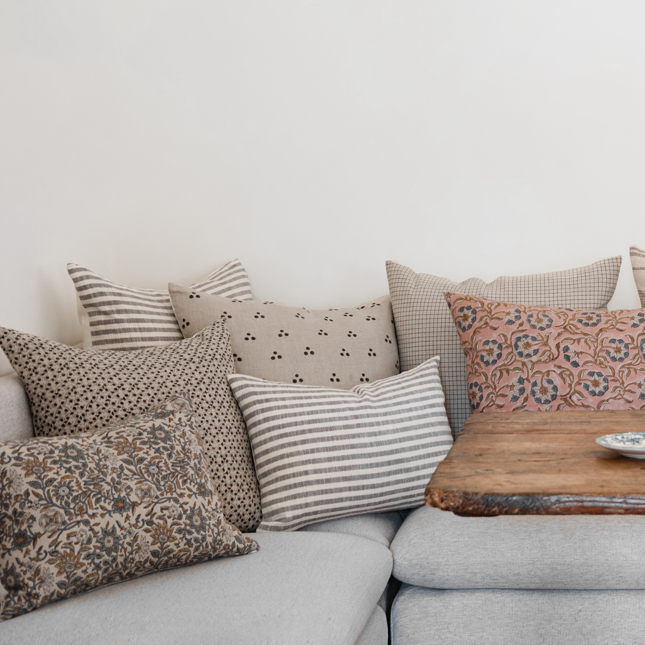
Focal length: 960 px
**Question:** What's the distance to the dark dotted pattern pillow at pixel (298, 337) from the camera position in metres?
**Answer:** approx. 2.12m

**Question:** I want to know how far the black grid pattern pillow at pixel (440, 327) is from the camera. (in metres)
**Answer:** approx. 2.17m

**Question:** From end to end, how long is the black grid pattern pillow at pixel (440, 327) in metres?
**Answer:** approx. 0.53m

